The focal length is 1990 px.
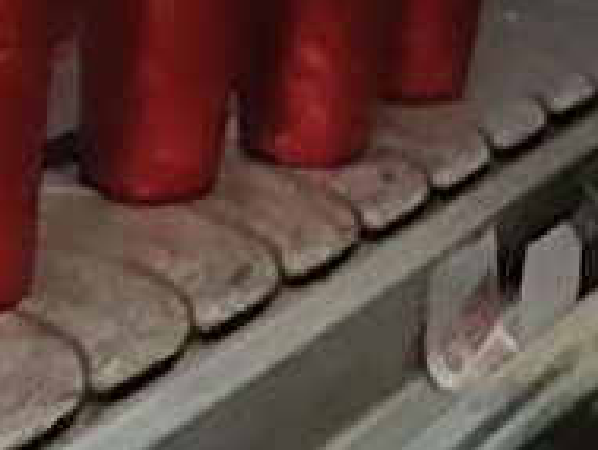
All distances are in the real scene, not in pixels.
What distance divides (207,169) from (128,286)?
0.448ft

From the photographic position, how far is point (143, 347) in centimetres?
85.5

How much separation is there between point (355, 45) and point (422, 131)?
0.06 meters

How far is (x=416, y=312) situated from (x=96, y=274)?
0.512 ft

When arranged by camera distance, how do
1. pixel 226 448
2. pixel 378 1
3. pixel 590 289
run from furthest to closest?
pixel 378 1 > pixel 590 289 > pixel 226 448

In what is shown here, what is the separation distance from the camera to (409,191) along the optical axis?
1.05m

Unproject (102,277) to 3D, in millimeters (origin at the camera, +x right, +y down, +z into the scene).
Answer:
(-92, 24, 933)

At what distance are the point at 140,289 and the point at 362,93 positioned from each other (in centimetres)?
24.4

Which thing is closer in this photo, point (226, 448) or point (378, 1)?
point (226, 448)

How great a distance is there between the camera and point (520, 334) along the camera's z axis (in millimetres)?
999

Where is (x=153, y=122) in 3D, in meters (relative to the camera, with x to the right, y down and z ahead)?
(-0.075, -0.053, 1.031)

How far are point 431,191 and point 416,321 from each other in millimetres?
111

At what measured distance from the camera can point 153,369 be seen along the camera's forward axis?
84.4 cm

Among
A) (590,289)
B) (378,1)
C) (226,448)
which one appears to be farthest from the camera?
(378,1)

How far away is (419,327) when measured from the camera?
96.8 centimetres

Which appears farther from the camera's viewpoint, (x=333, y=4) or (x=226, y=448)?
(x=333, y=4)

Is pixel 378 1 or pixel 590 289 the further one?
pixel 378 1

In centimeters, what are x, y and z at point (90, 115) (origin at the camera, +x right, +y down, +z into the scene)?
(-10.8, -5.6, 103.0)

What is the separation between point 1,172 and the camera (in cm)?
87.2

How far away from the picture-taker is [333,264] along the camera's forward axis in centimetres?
97.8

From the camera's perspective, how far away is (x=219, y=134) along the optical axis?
1055mm

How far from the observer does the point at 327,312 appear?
0.87 metres

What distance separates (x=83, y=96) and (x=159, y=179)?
58 mm
